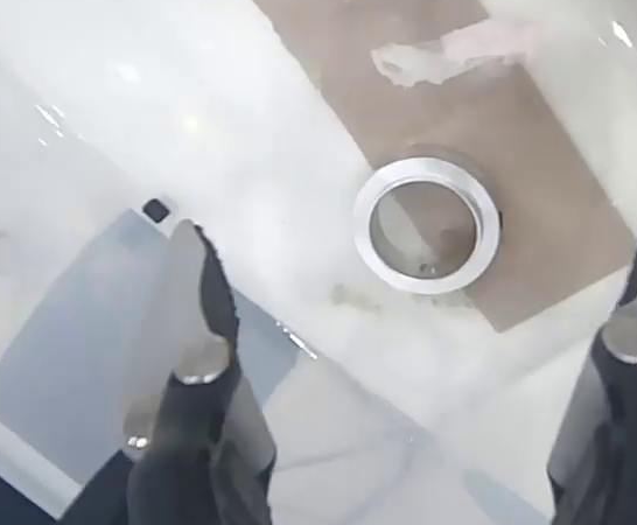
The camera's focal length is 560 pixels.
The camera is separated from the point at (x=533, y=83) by sixteen centimetres.
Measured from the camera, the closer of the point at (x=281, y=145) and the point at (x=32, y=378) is the point at (x=32, y=378).
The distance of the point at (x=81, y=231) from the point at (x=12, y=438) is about eight centimetres.
